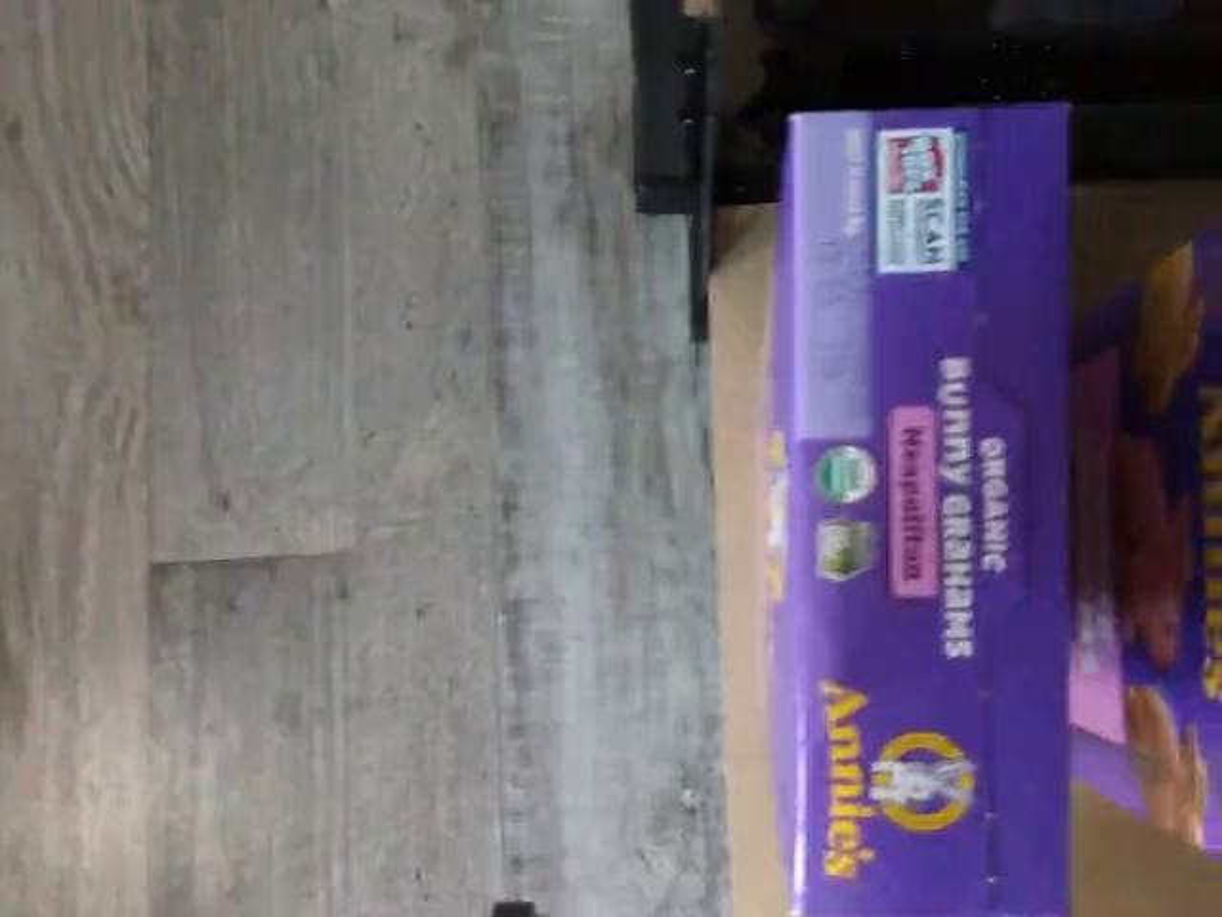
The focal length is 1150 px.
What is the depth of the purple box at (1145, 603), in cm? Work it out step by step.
Real span: about 13.2 cm
Edges: (1145, 277), (1145, 814)
Span in the image = 814 - 277 = 537 px
Depth = focal length * real span / span in the image = 1150 * 13.2 / 537 = 28.3 cm
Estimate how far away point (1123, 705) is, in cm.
29.7
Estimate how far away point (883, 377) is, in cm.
19.4
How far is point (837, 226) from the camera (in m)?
0.197
